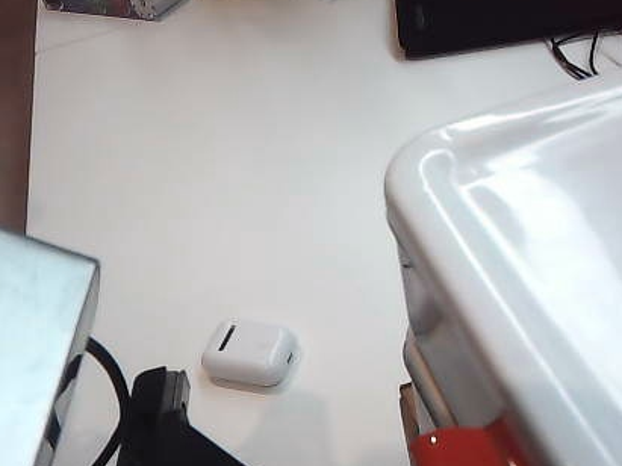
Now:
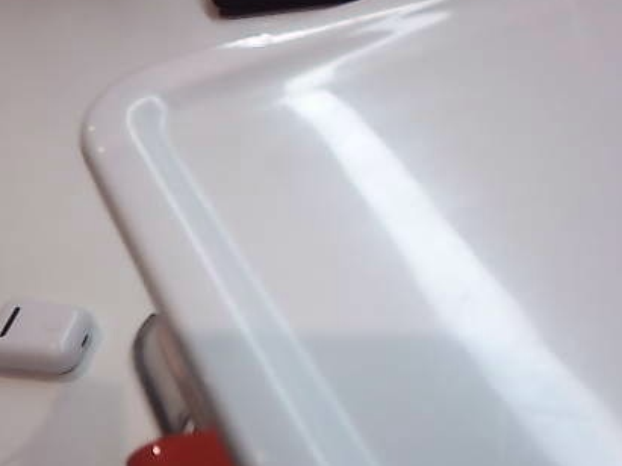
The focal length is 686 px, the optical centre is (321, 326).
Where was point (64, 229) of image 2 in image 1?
[268, 256]
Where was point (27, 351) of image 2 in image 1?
[243, 365]
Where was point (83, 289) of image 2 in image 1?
[287, 311]
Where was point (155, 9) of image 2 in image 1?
[343, 54]
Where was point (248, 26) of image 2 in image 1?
[434, 67]
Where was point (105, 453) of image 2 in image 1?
[310, 460]
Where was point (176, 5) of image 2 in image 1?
[363, 49]
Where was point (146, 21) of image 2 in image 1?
[335, 66]
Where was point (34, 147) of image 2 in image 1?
[239, 182]
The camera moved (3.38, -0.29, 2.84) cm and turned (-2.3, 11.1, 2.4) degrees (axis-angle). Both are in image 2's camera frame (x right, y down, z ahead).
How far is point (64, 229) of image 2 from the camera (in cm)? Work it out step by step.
Same point in image 1: (268, 256)
Lens distortion: small
With the camera's turn undone = (268, 256) rotated by (2.3, -11.1, -2.4) degrees = (126, 230)
Parallax in x = 126 - 64 = 62 px
Pixels from centre = 126 - 321 = -195 px
Depth = (focal length * move right - pixels from centre * move ahead) / parallax = (686 * 3.38 - (-195) * 2.84) / 62 = (2318.68 - (-553.8)) / 62 = 2872.48 / 62 = 46.3 cm
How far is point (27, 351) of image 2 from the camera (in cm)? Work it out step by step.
Same point in image 1: (243, 365)
Lens distortion: small
With the camera's turn undone = (243, 365) rotated by (2.3, -11.1, -2.4) degrees = (105, 345)
Parallax in x = 105 - 27 = 78 px
Pixels from centre = 105 - 321 = -216 px
Depth = (focal length * move right - pixels from centre * move ahead) / parallax = (686 * 3.38 - (-216) * 2.84) / 78 = (2318.68 - (-613.44)) / 78 = 2932.12 / 78 = 37.6 cm
